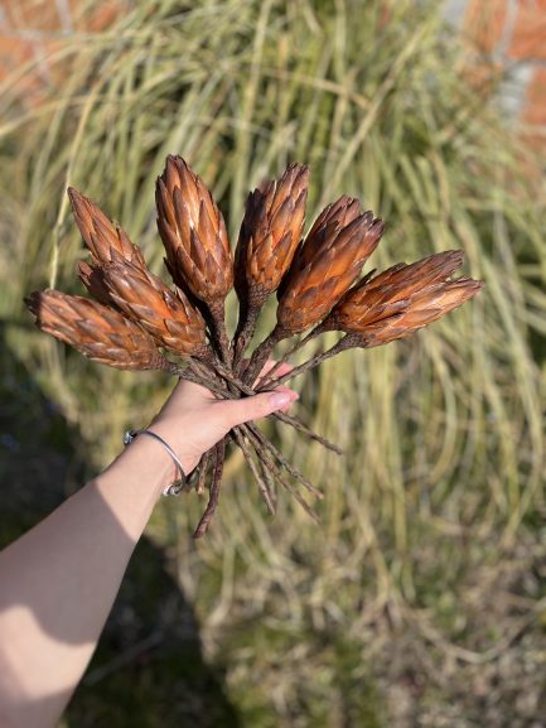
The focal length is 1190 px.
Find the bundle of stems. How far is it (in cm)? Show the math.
Location: (256, 276)
Edge pixels: (29, 303), (479, 288)
Span in pixels = sqrt((479 - 29)**2 + (303 - 288)**2) = 450 px
Physical span ~ 32.2 cm
Depth = focal length * physical span / span in pixels = 1190 * 32.2 / 450 = 85.2 cm
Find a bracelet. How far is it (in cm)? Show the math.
Location: (172, 453)
Edge pixels: (138, 430), (184, 487)
Span in pixels = sqrt((184 - 138)**2 + (487 - 430)**2) = 73 px
Physical span ~ 6.1 cm
Depth = focal length * physical span / span in pixels = 1190 * 6.1 / 73 = 99.4 cm
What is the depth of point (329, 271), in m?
0.837
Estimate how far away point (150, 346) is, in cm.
83.9
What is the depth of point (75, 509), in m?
0.924
